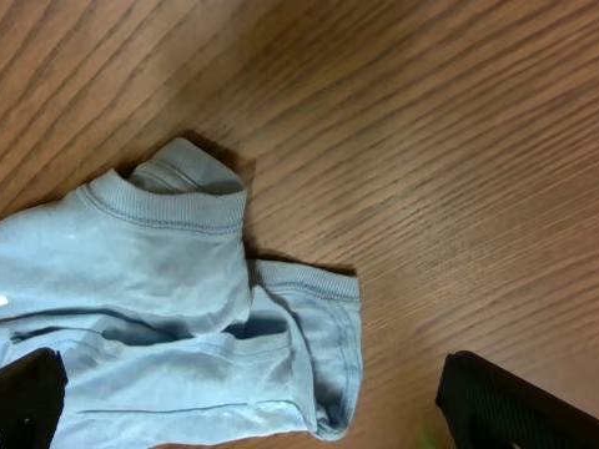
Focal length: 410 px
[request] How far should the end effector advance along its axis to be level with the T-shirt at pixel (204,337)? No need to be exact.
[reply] The fingertips would come level with the T-shirt at pixel (204,337) after a forward move of 115 millimeters.
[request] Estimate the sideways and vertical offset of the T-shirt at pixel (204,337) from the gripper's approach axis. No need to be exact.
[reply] The sideways and vertical offset from the gripper's axis to the T-shirt at pixel (204,337) is 29 millimeters left and 87 millimeters down.
